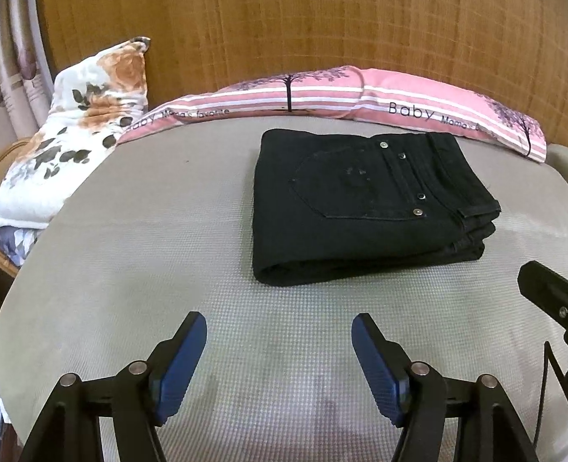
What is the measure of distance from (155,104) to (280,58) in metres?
0.387

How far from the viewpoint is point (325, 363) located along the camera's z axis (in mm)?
177

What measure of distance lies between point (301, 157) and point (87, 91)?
27.47 inches

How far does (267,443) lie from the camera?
13.5 cm

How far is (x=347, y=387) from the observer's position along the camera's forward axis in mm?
162

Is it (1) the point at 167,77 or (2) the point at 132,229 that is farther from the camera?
(1) the point at 167,77

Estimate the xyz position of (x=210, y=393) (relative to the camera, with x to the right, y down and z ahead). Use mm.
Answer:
(-56, 122, 162)

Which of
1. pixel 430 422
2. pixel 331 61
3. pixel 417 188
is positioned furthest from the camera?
pixel 331 61

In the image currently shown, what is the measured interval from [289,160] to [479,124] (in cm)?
43.8

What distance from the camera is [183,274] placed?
242mm

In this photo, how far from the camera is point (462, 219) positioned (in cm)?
20.8

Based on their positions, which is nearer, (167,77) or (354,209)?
(354,209)

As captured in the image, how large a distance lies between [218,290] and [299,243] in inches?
3.38

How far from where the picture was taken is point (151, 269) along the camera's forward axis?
248mm

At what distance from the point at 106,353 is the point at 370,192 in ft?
1.017

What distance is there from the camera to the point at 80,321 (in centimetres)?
20.1

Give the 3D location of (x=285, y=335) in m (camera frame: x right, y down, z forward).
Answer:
(0.001, 0.083, 0.195)

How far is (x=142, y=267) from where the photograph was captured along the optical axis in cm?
25.0

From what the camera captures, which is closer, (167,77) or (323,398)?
(323,398)

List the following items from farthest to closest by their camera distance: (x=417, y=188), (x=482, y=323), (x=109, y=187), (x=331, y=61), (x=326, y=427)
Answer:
1. (x=331, y=61)
2. (x=109, y=187)
3. (x=417, y=188)
4. (x=482, y=323)
5. (x=326, y=427)

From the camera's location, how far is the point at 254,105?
0.467 meters

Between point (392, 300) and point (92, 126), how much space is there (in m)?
0.767

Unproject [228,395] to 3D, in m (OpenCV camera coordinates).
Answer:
(-0.041, 0.121, 0.161)
